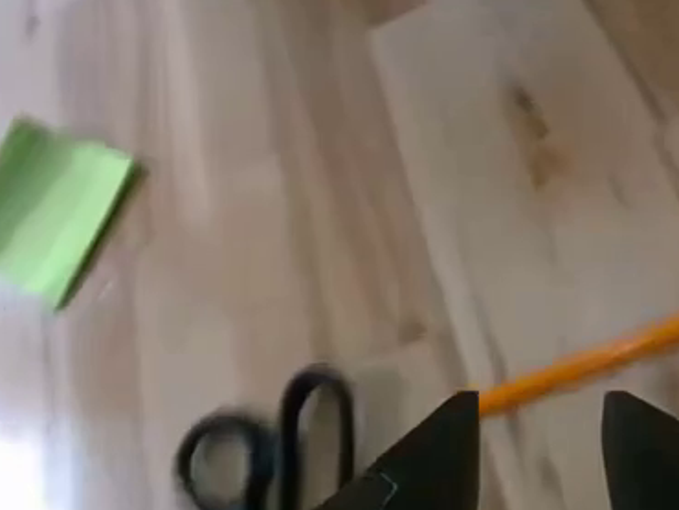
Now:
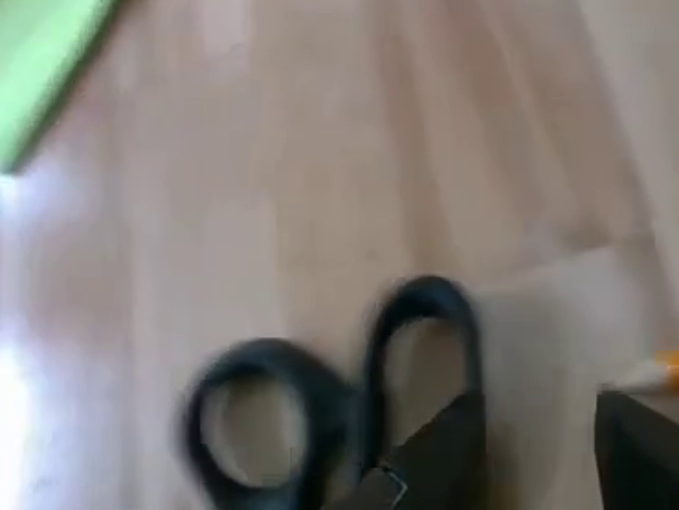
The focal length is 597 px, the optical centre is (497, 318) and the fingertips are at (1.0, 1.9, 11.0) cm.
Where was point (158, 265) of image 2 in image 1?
[158, 364]
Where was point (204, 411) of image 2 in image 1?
[189, 456]
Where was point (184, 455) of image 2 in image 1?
[180, 486]
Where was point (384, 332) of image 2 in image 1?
[297, 402]
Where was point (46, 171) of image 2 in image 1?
[84, 305]
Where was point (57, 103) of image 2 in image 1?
[86, 262]
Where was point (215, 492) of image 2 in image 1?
[200, 509]
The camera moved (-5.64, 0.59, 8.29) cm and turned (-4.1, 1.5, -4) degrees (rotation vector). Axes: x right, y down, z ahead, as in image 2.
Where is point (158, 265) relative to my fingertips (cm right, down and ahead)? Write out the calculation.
Match in image 1: (158, 364)
Lens distortion: small
Corrected for the turn = (158, 364) rotated by (4.1, -1.5, 4) degrees = (137, 297)
Parallax in y = 297 - 265 = 32 px
Pixels from centre = 297 - 318 = -21 px
Depth = (focal length * move down - pixels from centre * move ahead) / parallax = (597 * 0.59 - (-21) * 8.29) / 32 = (352.23 - (-174.09)) / 32 = 526.32 / 32 = 16.4 cm
Right of the camera = (x - centre x) * depth / focal length = (158 - 497) * 16.4 / 597 = -9.3 cm
Down from the camera = (y - centre y) * depth / focal length = (265 - 318) * 16.4 / 597 = -1.5 cm
Offset = (right, down, depth) - fingertips = (-9.3, -1.5, 16.4) - (1.0, 1.9, 11.0) = (-10.3, -3.4, 5.4) cm
Between the fingers? no
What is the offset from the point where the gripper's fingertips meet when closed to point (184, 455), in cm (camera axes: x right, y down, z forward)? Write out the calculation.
Match in image 1: (180, 486)
Lens distortion: small
Corrected for the turn = (180, 486) rotated by (4.1, -1.5, 4) degrees = (155, 420)
Parallax in y = 420 - 455 = -35 px
Pixels from centre = 420 - 318 = 102 px
Depth = (focal length * move down - pixels from centre * move ahead) / parallax = (597 * 0.59 - 102 * 8.29) / (-35) = (352.23 - 845.58) / (-35) = -493.35 / (-35) = 14.1 cm
Right of the camera = (x - centre x) * depth / focal length = (184 - 497) * 14.1 / 597 = -7.4 cm
Down from the camera = (y - centre y) * depth / focal length = (455 - 318) * 14.1 / 597 = 3.2 cm
Offset = (right, down, depth) - fingertips = (-7.4, 3.2, 14.1) - (1.0, 1.9, 11.0) = (-8.4, 1.3, 3.1) cm
Between the fingers? no
